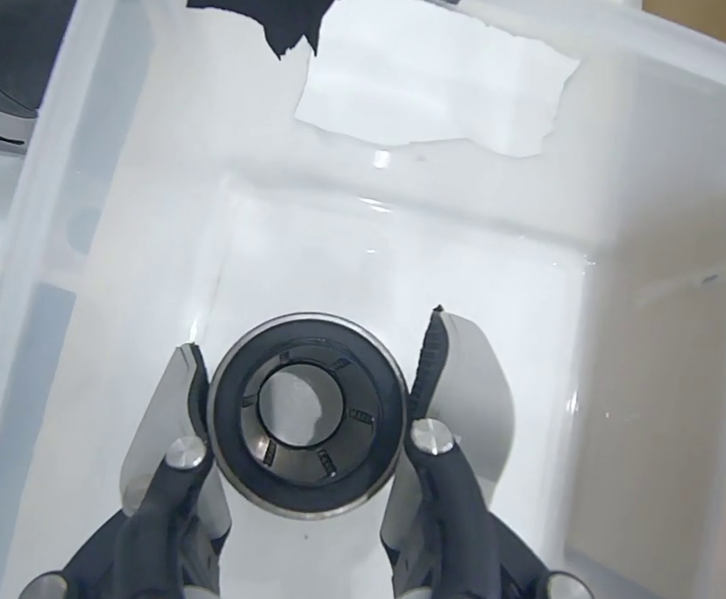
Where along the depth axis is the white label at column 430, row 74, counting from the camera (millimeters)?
It's 123 millimeters away.
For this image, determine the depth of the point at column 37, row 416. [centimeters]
Approximately 7.9 centimeters.
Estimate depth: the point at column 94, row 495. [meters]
0.148 meters from the camera.
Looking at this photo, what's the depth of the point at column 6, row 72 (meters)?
That's 0.308 meters.
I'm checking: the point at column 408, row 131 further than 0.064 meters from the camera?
yes
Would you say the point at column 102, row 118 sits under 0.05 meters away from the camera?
no
